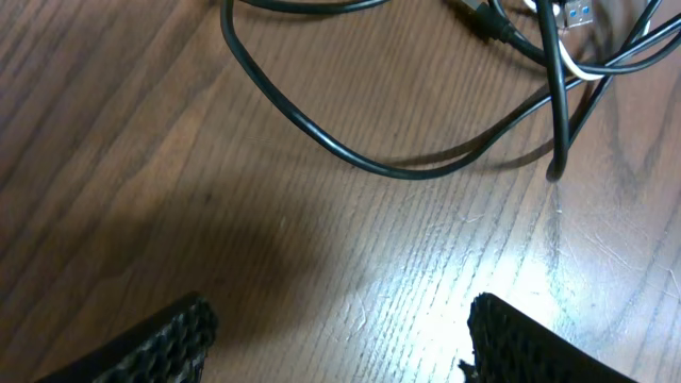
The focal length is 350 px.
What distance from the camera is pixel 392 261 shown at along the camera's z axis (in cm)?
16.8

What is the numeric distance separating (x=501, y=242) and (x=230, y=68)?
0.528 feet

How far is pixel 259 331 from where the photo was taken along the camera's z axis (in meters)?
0.15

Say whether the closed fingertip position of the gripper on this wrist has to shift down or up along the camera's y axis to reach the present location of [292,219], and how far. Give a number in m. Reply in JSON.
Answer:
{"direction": "up", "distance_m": 0.021}

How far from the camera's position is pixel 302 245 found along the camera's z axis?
16.2 cm

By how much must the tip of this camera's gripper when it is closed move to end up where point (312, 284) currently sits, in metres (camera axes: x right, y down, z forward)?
(-0.013, 0.009, 0.066)

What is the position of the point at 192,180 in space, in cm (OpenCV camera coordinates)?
(-6.9, -0.5, 15.7)

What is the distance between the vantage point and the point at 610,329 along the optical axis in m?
0.18

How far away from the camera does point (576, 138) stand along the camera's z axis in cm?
19.1

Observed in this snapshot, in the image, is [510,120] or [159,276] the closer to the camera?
[159,276]

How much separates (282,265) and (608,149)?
0.625 ft

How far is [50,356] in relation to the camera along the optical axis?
142 millimetres

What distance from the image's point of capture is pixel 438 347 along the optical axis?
167 millimetres

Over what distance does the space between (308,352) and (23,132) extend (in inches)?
6.22

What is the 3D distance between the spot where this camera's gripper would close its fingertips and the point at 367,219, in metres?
0.08

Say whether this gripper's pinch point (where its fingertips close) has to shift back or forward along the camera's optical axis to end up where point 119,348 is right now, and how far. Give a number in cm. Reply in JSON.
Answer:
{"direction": "back", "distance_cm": 3.2}

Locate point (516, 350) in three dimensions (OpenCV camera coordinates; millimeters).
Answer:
(37, 34, 73)

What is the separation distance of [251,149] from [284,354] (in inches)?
3.76

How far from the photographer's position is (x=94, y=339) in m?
0.14

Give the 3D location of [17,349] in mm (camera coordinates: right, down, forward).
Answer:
(-133, 64, 140)

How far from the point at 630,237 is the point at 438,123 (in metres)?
0.13

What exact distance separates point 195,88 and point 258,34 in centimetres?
4.1

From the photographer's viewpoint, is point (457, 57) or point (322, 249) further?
point (457, 57)

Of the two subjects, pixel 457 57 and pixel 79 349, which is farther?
pixel 457 57

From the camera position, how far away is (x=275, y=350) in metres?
0.15
